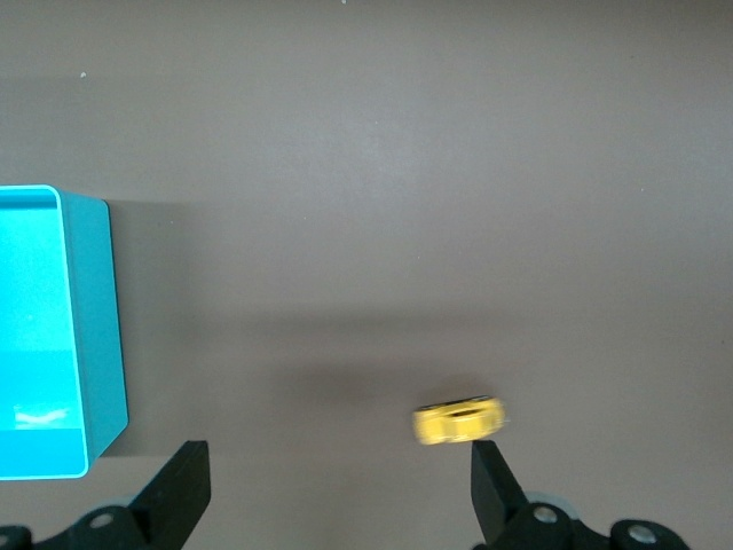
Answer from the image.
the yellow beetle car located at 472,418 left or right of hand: right
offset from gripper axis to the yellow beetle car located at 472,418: 13.9 centimeters right; 14.8 centimeters down
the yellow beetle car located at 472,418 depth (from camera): 56.0 centimeters
